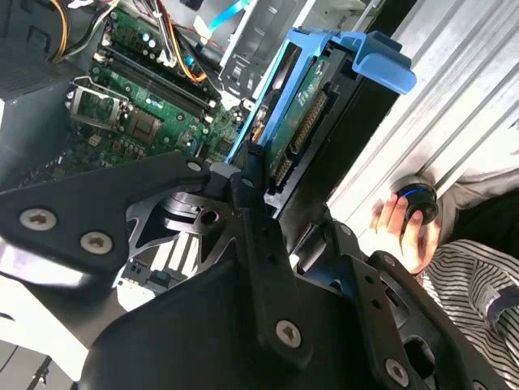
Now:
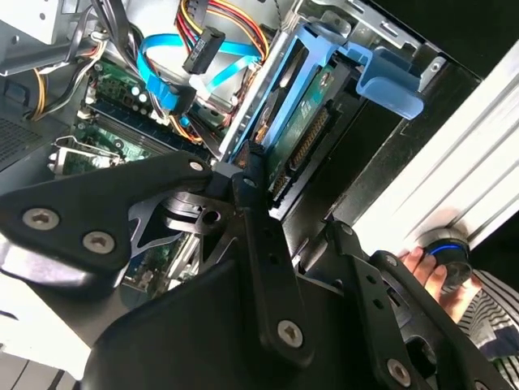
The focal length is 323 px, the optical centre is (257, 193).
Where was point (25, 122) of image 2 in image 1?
[47, 62]
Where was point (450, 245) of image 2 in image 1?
[420, 189]
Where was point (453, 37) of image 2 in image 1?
out of view
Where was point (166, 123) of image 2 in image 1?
[172, 65]
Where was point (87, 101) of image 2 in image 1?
[104, 43]
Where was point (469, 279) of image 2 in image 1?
[434, 220]
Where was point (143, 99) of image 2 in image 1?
[152, 45]
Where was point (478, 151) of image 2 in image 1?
[441, 102]
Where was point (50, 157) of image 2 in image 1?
[68, 95]
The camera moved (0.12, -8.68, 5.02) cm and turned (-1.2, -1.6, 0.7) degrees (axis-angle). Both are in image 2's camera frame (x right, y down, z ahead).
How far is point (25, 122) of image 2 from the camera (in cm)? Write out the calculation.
Same point in image 1: (47, 62)
Lens distortion: small
With the camera's turn undone = (47, 62) rotated by (1.2, 1.6, -0.7) degrees = (56, 59)
Parallax in y = 59 − 122 = -63 px
Pixels from centre = 59 − 193 = -134 px
Depth = (focal length × move down − pixels from centre × move ahead) ÷ parallax = (323 × (-8.68) − (-134) × 5.02) ÷ (-63) = (-2803.64 − (-672.68)) ÷ (-63) = -2130.96 ÷ (-63) = 33.8 cm
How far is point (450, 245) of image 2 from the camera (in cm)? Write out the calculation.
Same point in image 1: (420, 189)
Lens distortion: small
With the camera's turn undone = (420, 189) rotated by (1.2, 1.6, -0.7) degrees = (431, 180)
Parallax in y = 180 − 245 = -65 px
Pixels from centre = 180 − 193 = -13 px
Depth = (focal length × move down − pixels from centre × move ahead) ÷ parallax = (323 × (-8.68) − (-13) × 5.02) ÷ (-65) = (-2803.64 − (-65.26)) ÷ (-65) = -2738.38 ÷ (-65) = 42.1 cm
